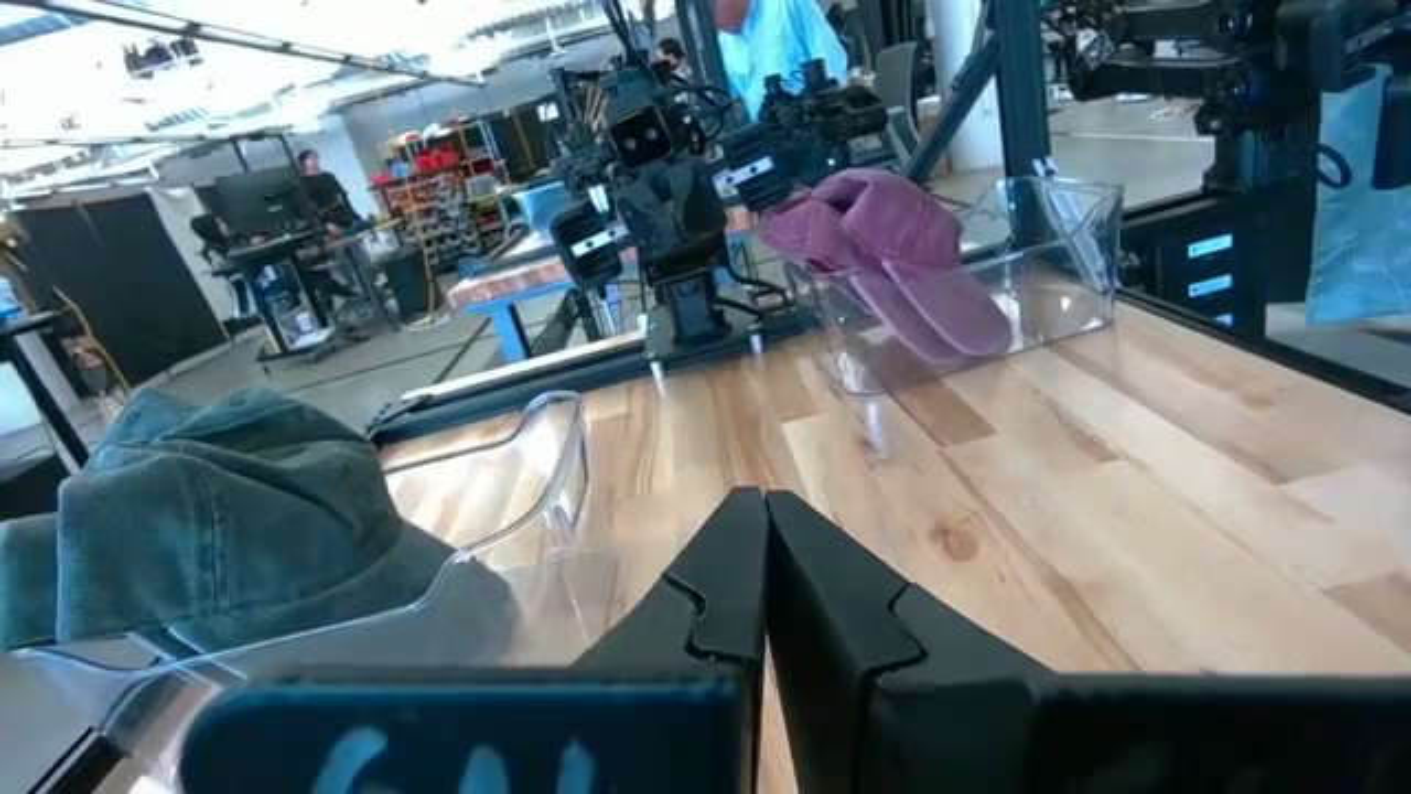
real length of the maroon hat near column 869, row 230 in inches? 7.6
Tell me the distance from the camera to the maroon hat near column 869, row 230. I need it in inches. 20.5
